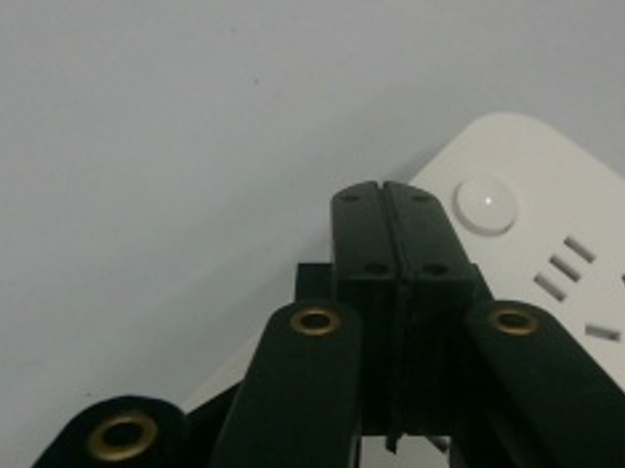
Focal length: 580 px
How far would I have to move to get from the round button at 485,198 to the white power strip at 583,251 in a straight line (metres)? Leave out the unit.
0.025
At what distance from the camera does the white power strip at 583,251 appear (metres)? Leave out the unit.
0.129
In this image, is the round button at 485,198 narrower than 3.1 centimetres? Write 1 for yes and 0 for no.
1
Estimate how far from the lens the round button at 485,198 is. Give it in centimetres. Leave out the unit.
13.0
